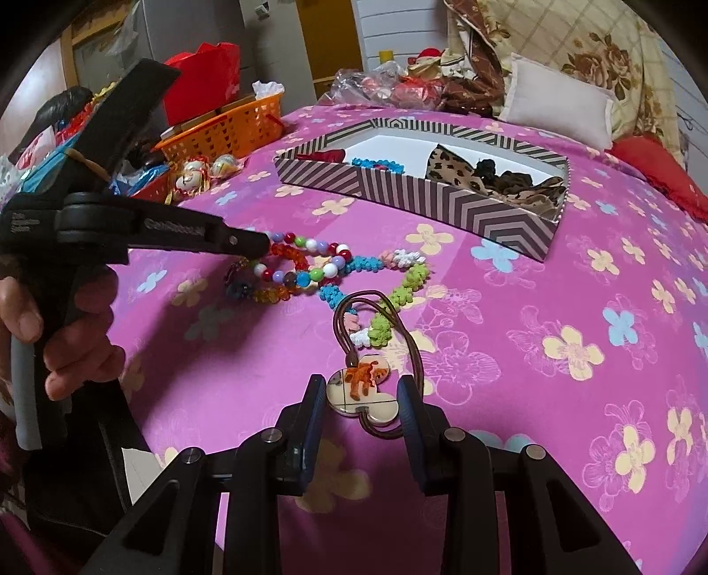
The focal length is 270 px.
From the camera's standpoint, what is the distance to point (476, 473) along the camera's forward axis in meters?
0.057

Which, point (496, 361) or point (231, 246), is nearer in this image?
point (496, 361)

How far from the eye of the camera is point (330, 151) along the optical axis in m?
0.311

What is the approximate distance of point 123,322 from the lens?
0.202m

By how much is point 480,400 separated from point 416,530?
0.225 feet

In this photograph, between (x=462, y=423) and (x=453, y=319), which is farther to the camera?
(x=453, y=319)

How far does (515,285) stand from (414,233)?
0.090 m

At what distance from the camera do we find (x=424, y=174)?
28.2 centimetres

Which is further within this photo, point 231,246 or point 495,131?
point 495,131

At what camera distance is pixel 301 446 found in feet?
0.239

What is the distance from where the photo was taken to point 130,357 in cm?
17.1

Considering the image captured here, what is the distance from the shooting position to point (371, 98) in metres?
0.727

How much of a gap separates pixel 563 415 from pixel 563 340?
0.159ft

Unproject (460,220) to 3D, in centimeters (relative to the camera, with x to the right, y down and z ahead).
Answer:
(8.4, -7.5, 19.9)

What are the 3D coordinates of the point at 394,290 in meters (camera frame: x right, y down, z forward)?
(0.024, -0.015, 0.169)

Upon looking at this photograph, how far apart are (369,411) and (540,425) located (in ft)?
0.285

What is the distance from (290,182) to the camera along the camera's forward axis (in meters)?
0.313

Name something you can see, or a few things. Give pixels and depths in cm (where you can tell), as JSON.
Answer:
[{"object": "brown cord", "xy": [381, 305]}, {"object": "cream heart pendant", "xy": [361, 392], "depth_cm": 12.5}, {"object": "bracelet", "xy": [319, 261]}]
